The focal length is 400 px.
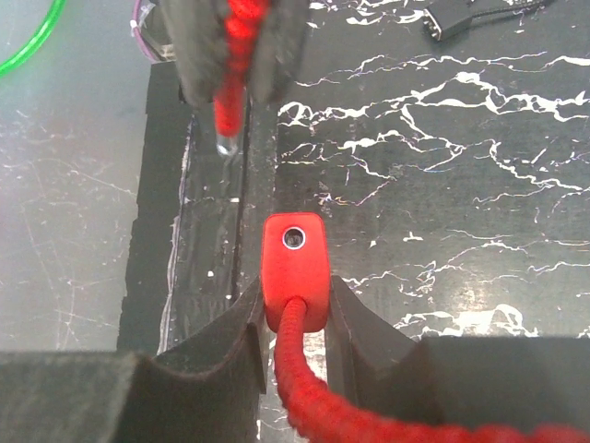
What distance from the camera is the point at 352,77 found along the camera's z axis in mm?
399

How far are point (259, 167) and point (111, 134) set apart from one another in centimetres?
19.1

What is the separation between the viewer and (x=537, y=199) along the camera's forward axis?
0.327 meters

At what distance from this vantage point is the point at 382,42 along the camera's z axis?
399mm

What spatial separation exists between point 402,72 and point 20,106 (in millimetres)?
475

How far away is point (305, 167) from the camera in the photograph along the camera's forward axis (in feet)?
1.282

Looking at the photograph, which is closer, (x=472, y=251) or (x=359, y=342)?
(x=359, y=342)

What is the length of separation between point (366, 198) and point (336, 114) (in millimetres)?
92

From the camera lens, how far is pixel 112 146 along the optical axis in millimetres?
462

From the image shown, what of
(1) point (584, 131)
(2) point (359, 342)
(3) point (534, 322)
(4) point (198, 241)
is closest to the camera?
(2) point (359, 342)

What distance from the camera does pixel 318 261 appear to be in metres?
0.112

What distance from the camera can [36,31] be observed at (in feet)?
1.748

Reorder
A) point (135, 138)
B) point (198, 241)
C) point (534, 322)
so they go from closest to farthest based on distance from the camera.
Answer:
point (534, 322) < point (198, 241) < point (135, 138)

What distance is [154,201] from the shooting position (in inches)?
16.84

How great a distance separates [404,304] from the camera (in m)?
0.337

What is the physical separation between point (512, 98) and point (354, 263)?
204 mm

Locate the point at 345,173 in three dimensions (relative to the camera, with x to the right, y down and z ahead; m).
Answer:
(0.048, -0.046, 0.379)

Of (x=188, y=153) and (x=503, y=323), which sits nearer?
(x=503, y=323)

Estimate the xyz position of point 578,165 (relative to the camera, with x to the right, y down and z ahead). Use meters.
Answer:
(0.236, -0.047, 0.324)

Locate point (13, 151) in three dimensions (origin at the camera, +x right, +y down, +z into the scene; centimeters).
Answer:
(-35.0, -8.7, 50.3)

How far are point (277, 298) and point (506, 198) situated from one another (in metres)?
0.291

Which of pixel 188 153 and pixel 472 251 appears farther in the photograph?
pixel 188 153

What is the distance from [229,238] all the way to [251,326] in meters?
0.310
